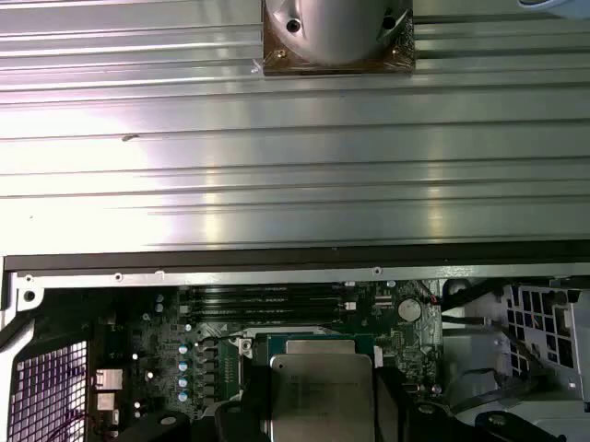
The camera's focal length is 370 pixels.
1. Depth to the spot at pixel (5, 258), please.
Maybe 19.6 centimeters.
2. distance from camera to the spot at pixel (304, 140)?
It's about 38.2 centimeters away.
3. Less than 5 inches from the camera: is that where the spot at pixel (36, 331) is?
no
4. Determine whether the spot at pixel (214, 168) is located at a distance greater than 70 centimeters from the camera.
no
